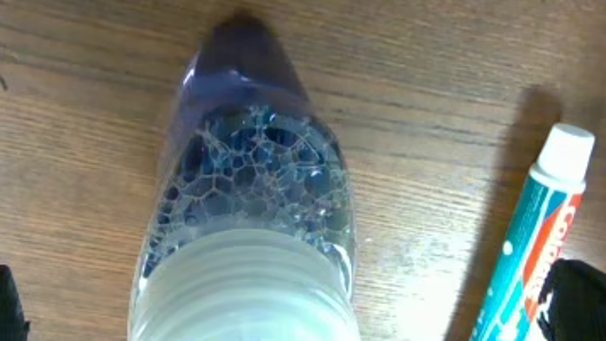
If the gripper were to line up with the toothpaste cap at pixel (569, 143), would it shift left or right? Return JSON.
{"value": "right"}
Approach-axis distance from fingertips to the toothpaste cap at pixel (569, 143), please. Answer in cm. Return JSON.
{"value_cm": 11.6}
